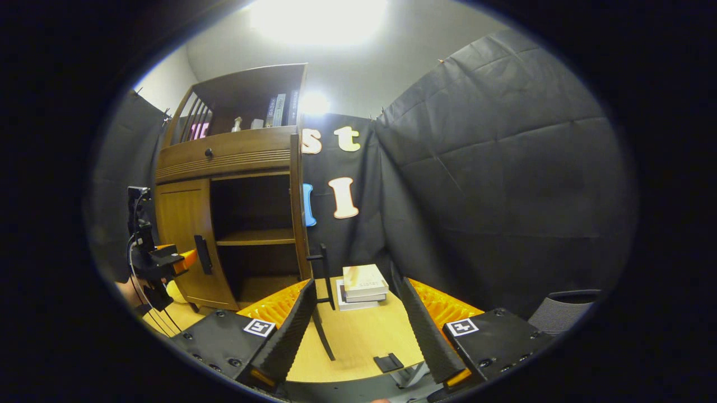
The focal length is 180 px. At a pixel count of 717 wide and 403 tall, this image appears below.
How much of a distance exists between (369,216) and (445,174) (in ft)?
2.447

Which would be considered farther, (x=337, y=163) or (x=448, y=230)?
(x=337, y=163)

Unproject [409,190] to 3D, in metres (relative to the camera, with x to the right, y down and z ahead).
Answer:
(0.297, -0.101, 1.034)

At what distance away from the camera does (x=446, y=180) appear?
707 millimetres

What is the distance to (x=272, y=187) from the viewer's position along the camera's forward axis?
76.3cm

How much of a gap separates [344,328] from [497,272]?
584mm

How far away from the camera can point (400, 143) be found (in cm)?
107.8

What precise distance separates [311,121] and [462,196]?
4.250 feet

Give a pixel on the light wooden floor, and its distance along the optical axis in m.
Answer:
[359,336], 0.445 m

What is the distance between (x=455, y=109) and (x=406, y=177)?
531mm

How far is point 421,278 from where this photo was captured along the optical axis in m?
0.897

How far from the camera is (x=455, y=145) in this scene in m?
0.628

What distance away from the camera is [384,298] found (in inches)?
24.88

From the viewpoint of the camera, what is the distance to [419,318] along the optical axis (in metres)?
0.087

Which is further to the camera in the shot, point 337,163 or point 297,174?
point 337,163

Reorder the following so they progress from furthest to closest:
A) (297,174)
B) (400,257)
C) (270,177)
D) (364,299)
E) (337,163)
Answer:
(337,163)
(400,257)
(364,299)
(270,177)
(297,174)

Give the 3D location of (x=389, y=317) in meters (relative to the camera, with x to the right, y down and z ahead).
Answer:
(0.109, 0.471, 0.542)

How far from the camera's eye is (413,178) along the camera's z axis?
96.2 cm

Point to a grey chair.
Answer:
(560, 313)
